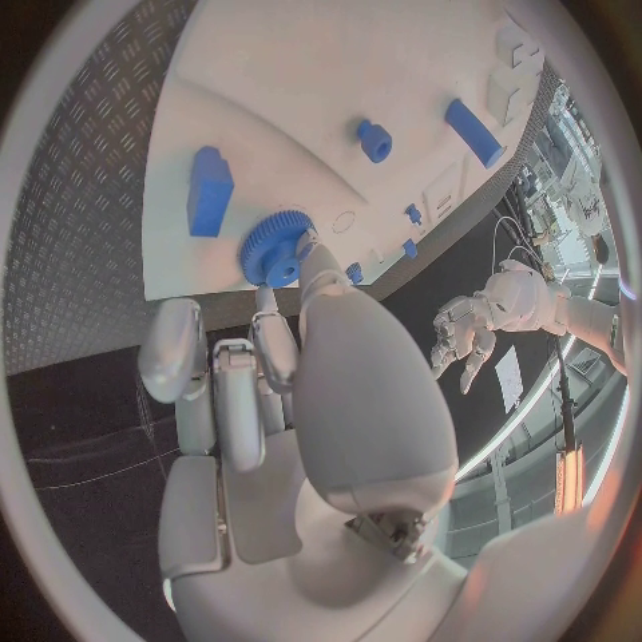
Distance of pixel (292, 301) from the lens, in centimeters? 25.0
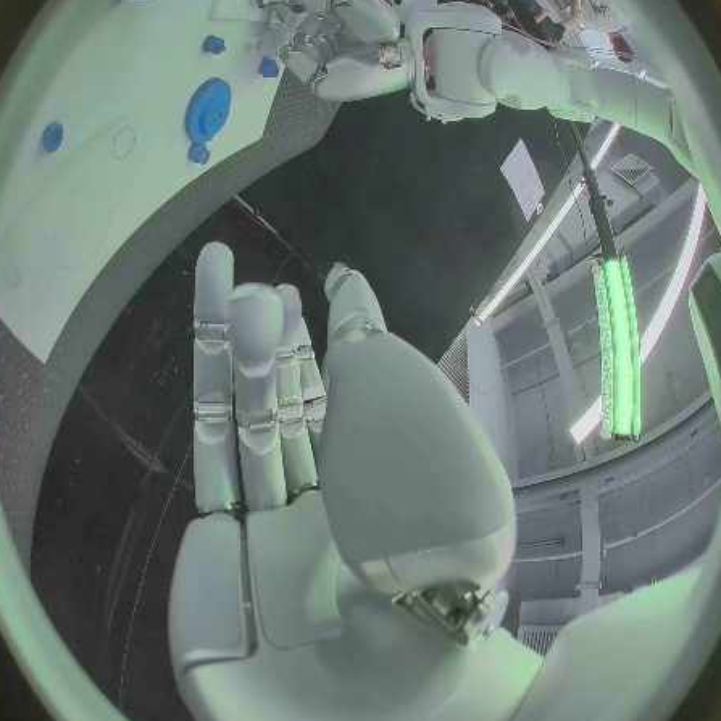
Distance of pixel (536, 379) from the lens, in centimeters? 230.0
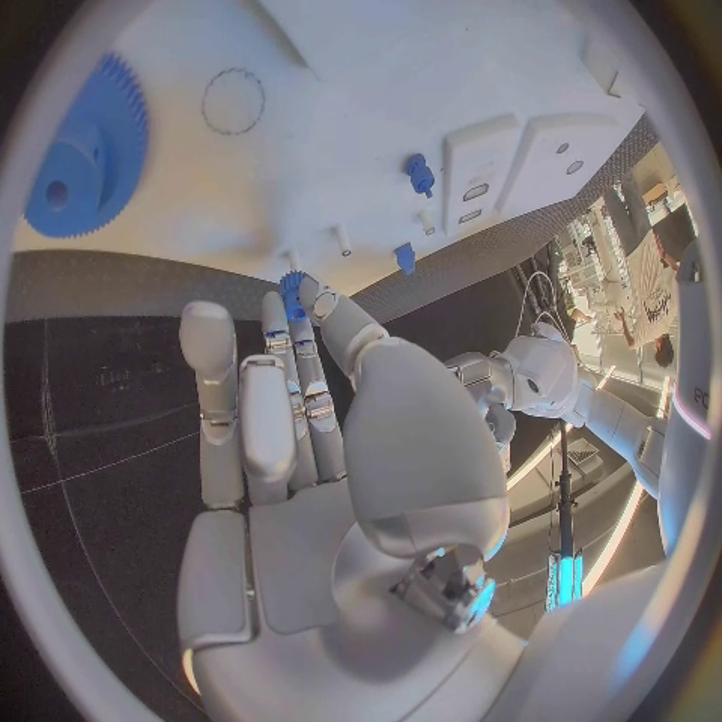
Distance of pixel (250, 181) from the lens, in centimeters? 7.9
